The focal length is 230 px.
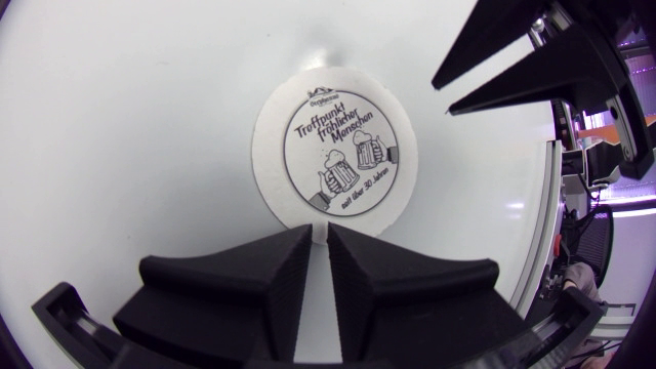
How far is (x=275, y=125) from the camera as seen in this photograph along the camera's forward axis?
4.54 inches

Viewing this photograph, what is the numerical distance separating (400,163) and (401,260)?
0.083 m

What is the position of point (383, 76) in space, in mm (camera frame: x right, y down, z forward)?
(45, -61, 144)

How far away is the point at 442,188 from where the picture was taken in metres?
0.154

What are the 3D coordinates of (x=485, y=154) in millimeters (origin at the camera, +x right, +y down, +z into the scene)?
(164, -12, 184)

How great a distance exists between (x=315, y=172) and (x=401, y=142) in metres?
0.059

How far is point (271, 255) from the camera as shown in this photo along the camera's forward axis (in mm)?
79

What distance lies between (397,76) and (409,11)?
0.280 feet

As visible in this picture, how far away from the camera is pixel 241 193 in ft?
0.351

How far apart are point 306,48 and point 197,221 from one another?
0.368 ft

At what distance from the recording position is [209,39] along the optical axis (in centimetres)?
10.6

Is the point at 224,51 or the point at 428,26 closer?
the point at 224,51

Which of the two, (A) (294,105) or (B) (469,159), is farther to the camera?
(B) (469,159)

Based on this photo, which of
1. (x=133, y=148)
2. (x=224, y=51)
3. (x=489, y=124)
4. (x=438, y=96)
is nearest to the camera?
(x=133, y=148)

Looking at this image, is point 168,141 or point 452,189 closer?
point 168,141

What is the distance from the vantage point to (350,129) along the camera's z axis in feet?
0.425

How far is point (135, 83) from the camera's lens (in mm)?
90

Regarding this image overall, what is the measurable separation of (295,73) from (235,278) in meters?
0.107

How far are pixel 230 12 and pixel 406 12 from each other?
150 millimetres

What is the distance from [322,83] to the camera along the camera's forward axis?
0.126 meters

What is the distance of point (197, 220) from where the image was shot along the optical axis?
9.8 cm

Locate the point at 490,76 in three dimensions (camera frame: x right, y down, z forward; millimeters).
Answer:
(214, -111, 212)

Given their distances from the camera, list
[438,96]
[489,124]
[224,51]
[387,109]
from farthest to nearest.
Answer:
[489,124] → [438,96] → [387,109] → [224,51]
